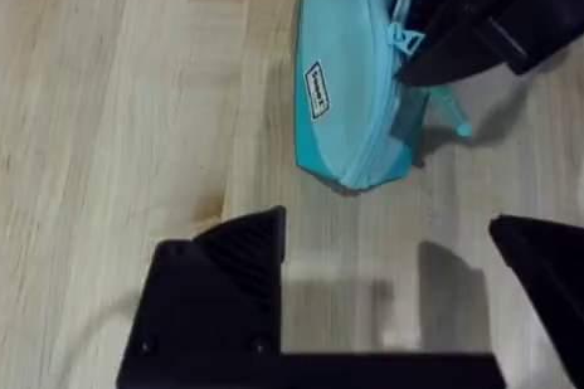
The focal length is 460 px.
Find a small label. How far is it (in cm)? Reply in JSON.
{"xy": [314, 76], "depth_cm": 29.4}
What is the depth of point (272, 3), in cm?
35.2
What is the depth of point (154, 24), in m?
0.34
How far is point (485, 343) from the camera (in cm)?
29.1
